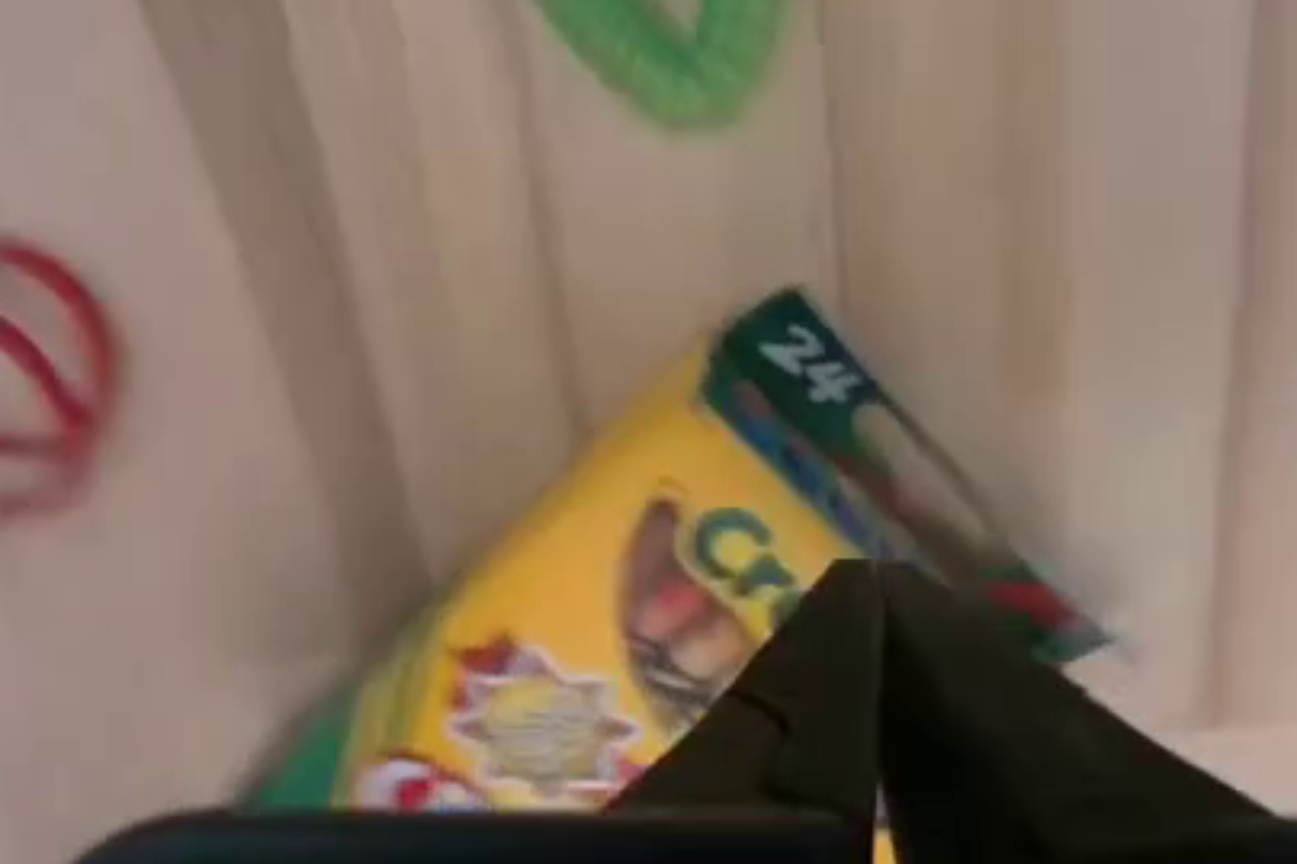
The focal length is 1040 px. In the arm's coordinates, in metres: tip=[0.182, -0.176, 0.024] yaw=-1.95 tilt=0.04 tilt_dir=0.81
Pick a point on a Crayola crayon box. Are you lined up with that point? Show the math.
Crayola crayon box: at (768, 470)
Spot straight below the gripper: (878, 481)
Gap right in the image: about -0.014 m
Gap up in the image: about 0.006 m
Image right, in the arm's axes = (cos(yaw), sin(yaw)) = (cos(-1.95), sin(-1.95)) = (-0.370, -0.929)
Image up, in the arm's axes = (-sin(yaw), cos(yaw)) = (0.929, -0.370)
Move = gap right * image right + gap up * image up = -0.014 * (-0.370, -0.929) + 0.006 * (0.929, -0.370) = (0.011, 0.011) m
Target = tip + move = (0.182, -0.176) + (0.011, 0.011) = (0.193, -0.165) m
Distance to move = sqrt(0.011^2 + 0.011^2) = 0.016 m
Lined up (within 0.02 m)? 0.016 < 0.02, so yes
